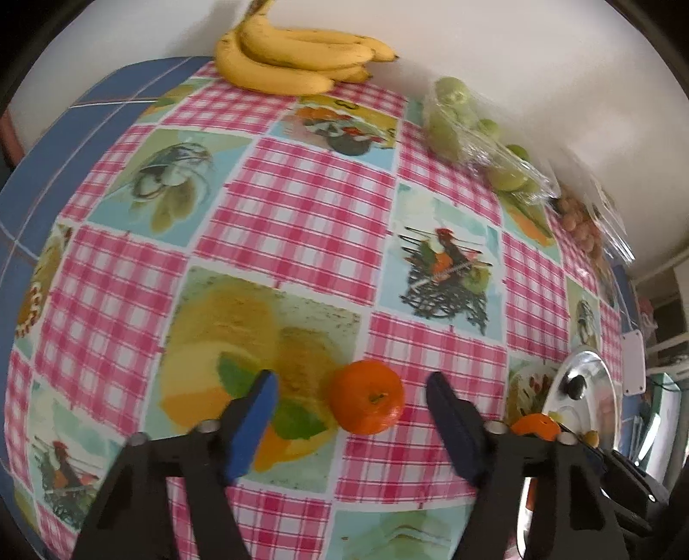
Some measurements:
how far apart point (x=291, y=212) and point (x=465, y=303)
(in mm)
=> They're about 146mm apart.
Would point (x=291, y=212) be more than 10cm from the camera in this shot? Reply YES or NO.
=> YES
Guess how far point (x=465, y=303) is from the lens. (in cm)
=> Roughly 19.1cm from the viewpoint.
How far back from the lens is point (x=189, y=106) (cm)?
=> Close to 18.4cm.
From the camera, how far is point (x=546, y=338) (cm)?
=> Approximately 21.1cm.
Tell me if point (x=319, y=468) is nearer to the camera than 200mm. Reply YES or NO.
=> YES
